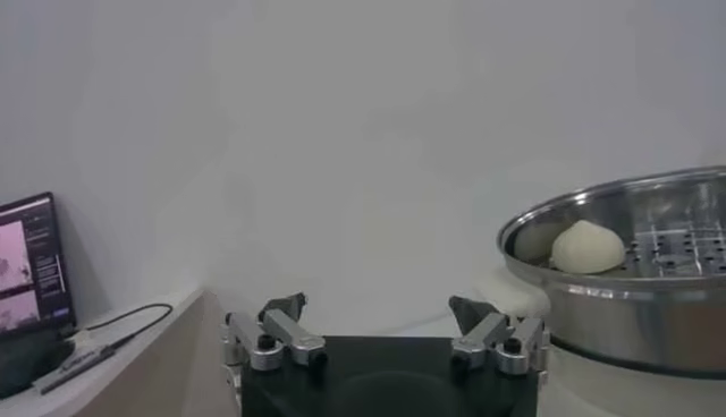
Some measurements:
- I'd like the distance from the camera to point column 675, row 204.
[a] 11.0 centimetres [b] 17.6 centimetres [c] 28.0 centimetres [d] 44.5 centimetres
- d
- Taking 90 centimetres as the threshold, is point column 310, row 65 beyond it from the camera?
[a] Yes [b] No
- b
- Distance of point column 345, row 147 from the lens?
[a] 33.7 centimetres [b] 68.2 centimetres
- b
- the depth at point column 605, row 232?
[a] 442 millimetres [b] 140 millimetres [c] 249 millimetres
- a
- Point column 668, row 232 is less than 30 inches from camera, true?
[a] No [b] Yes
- b
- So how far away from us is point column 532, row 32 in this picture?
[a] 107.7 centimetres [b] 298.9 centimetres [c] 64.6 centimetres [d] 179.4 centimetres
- c
